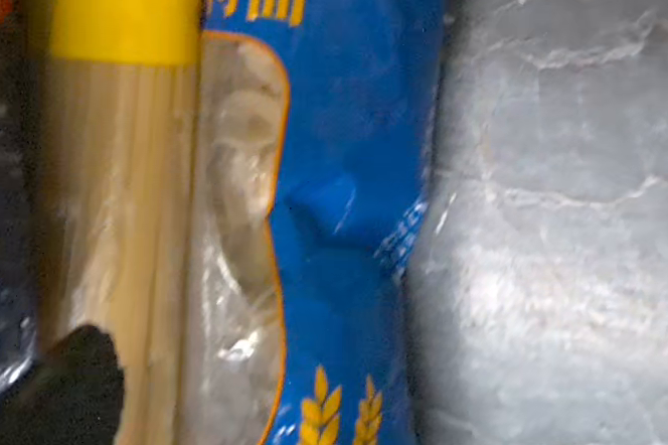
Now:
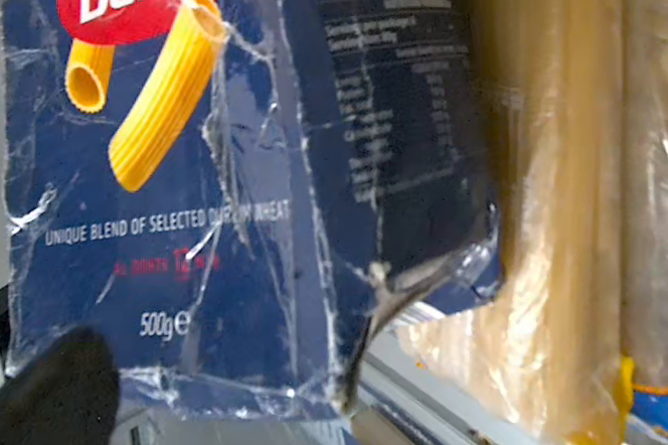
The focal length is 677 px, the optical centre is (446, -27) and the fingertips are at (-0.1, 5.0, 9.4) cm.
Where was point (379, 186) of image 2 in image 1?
out of view
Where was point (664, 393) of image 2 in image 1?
out of view
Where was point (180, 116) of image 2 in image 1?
out of view
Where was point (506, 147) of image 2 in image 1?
[57, 260]
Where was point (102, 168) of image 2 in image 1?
out of view
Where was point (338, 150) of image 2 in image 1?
out of view
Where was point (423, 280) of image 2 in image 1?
out of view
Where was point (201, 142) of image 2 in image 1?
out of view
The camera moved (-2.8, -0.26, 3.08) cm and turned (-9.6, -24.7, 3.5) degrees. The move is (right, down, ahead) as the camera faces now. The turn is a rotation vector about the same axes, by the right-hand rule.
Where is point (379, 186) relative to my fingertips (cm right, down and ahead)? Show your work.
In image 1: out of view, so can't triangulate
Depth by eye ≈ 13.6 cm
Right of the camera ≈ -1.3 cm
Down from the camera ≈ 4.0 cm
Offset = (right, down, depth) − fingertips = (-1.3, 4.0, 13.6) − (-0.1, 5.0, 9.4) = (-1.2, -1.0, 4.2) cm
Would the fingertips close on that exact spot? no
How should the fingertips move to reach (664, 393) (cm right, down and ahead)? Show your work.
In image 1: out of view, so can't triangulate
Depth by eye ≈ 17.5 cm
Right of the camera ≈ 5.7 cm
Down from the camera ≈ 10.2 cm
Offset = (right, down, depth) − fingertips = (5.7, 10.2, 17.5) − (-0.1, 5.0, 9.4) = (5.8, 5.2, 8.1) cm
Would the fingertips close on that exact spot? no
